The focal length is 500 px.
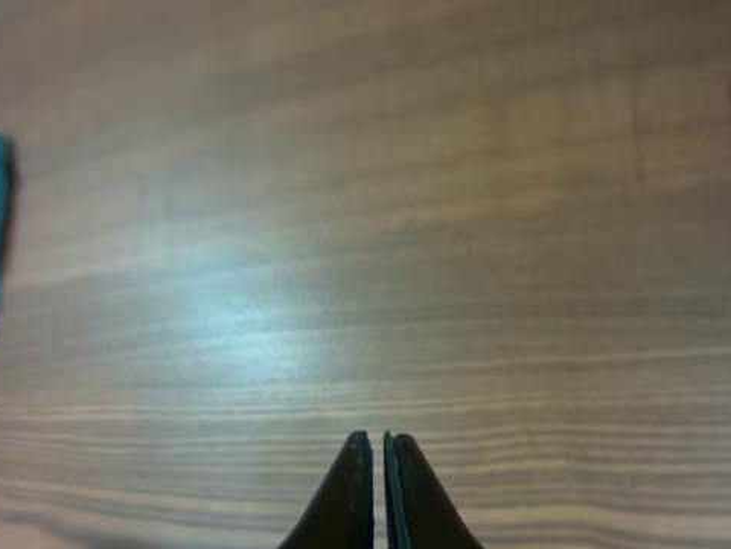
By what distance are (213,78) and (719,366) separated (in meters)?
0.54

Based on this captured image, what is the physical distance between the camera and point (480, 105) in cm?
42.6

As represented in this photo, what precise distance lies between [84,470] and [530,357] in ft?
1.42

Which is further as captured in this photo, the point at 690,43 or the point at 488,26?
the point at 488,26

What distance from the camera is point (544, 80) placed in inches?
16.18

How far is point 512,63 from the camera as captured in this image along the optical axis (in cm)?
42.4

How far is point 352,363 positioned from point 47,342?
13.81 inches

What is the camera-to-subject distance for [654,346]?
0.34 metres

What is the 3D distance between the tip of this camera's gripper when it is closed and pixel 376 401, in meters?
0.32

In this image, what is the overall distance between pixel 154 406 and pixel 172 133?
28.6cm

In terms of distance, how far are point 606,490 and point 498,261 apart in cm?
18.1

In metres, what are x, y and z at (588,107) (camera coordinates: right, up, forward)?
(0.182, 0.136, 0.393)

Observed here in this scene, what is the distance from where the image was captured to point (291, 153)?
0.48 metres

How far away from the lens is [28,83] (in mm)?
647

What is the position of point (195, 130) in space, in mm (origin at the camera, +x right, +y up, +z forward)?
(-180, 153, 532)

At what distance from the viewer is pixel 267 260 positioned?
0.47 m

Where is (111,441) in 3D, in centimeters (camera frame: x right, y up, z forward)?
(-24.3, -16.0, 48.4)

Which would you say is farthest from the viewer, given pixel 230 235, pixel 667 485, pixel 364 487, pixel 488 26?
pixel 230 235

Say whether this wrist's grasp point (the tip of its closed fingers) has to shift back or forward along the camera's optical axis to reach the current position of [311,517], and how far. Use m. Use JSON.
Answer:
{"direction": "back", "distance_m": 0.033}

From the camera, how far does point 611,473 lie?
335mm

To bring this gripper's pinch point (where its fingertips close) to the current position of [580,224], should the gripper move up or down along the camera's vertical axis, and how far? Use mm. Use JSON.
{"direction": "up", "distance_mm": 73}

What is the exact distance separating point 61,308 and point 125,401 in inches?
5.49

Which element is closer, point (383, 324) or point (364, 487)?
point (364, 487)

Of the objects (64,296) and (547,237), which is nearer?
(547,237)

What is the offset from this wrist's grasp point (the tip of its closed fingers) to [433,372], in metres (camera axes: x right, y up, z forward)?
(0.050, -0.044, 0.297)

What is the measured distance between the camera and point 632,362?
0.34 metres

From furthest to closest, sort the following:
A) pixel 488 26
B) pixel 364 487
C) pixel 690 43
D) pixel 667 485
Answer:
pixel 488 26 > pixel 690 43 > pixel 667 485 > pixel 364 487
